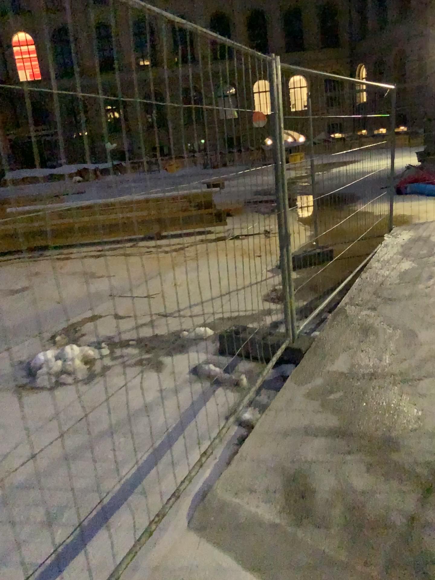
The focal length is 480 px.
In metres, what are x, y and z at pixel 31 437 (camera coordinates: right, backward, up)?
(-1.02, -2.66, -0.85)

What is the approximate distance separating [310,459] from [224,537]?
563 mm

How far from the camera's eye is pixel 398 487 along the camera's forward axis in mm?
1992

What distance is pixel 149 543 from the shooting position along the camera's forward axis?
6.02 feet

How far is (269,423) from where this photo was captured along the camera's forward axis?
99.9 inches

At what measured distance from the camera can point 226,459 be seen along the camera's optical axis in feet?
7.58

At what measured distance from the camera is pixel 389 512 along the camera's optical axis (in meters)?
1.87

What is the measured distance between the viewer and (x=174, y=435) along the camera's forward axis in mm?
2096

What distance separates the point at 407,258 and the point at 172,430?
349 cm

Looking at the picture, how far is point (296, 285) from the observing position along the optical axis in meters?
3.41

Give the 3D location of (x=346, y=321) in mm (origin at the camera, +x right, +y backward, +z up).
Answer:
(995, -3684, -291)

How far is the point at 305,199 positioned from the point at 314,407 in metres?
1.46

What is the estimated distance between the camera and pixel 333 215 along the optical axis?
4.06 metres

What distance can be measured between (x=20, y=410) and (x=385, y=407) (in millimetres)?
1814

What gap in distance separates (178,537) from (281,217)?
4.80ft

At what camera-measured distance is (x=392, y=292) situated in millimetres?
4051

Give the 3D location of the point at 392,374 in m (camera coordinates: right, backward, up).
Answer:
(1.04, -2.85, -0.53)
